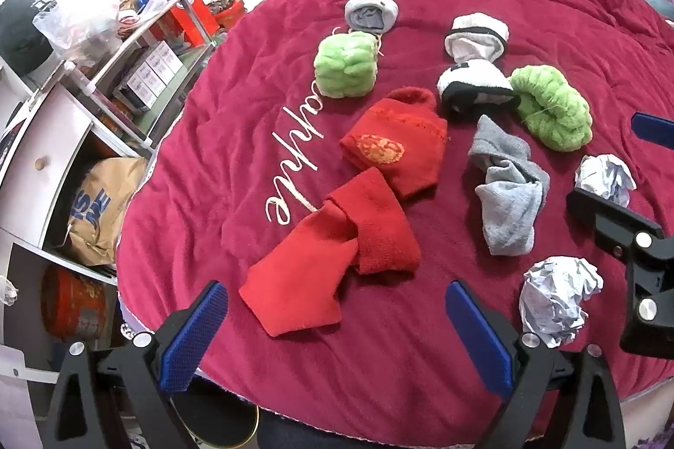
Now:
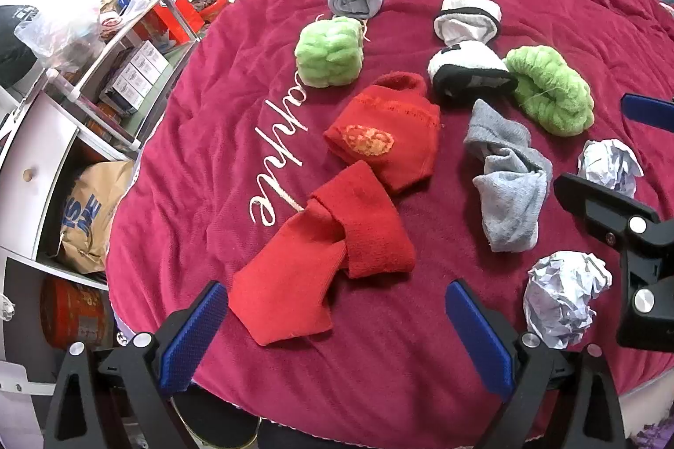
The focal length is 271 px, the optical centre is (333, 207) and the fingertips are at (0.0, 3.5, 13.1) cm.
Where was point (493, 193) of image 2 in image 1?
[493, 200]
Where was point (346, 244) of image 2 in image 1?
[359, 241]
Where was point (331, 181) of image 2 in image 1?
[346, 185]
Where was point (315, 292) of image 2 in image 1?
[326, 286]
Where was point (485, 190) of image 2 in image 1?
[485, 198]
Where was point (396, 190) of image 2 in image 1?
[404, 195]
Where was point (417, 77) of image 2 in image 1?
[427, 92]
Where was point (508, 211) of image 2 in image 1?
[506, 217]
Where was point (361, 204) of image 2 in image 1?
[372, 207]
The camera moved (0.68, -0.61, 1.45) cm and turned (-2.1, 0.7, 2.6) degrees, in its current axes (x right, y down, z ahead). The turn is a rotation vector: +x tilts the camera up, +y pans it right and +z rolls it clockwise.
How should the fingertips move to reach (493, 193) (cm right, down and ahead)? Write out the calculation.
Match in image 1: (493, 200)
Lens distortion: large, but it mostly cancels out here
Corrected for the turn = (493, 200) rotated by (2.1, -0.7, -2.6) degrees = (488, 183)
Parallax in y = 183 - 193 = -10 px
Pixels from centre = 183 - 207 = -24 px
Depth = (focal length * move down - pixels from centre * move ahead) / parallax = (271 * (-0.61) - (-24) * 1.45) / (-10) = (-165.31 - (-34.8)) / (-10) = -130.51 / (-10) = 13.1 cm
Right of the camera ~ 8.9 cm
Down from the camera ~ -0.8 cm
Offset = (right, down, depth) - fingertips = (8.9, -0.8, 13.1) - (0.0, 3.5, 13.1) = (8.9, -4.3, 0.0) cm
Would closing now pinch that exact spot? no
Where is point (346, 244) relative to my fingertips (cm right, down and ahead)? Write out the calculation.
Match in image 1: (359, 241)
Lens distortion: small
Corrected for the turn = (359, 241) rotated by (2.1, -0.7, -2.6) degrees = (357, 230)
Parallax in y = 230 - 244 = -14 px
Pixels from centre = 230 - 207 = 23 px
Depth = (focal length * move down - pixels from centre * move ahead) / parallax = (271 * (-0.61) - 23 * 1.45) / (-14) = (-165.31 - 33.35) / (-14) = -198.66 / (-14) = 14.2 cm
Right of the camera = (x - centre x) * depth / focal length = (346 - 333) * 14.2 / 271 = 0.7 cm
Down from the camera = (y - centre y) * depth / focal length = (244 - 207) * 14.2 / 271 = 1.9 cm
Offset = (right, down, depth) - fingertips = (0.7, 1.9, 14.2) - (0.0, 3.5, 13.1) = (0.7, -1.6, 1.1) cm
Would closing now pinch that exact spot? maybe
